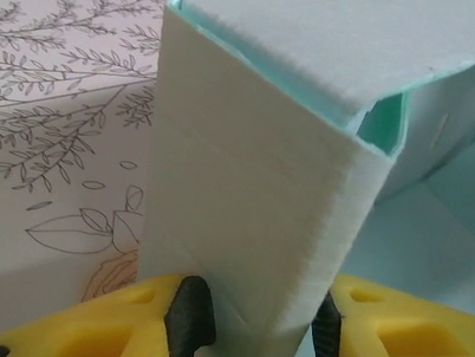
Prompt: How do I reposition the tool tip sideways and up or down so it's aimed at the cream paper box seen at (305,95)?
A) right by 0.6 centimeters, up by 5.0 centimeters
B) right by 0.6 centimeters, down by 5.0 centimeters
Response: A)

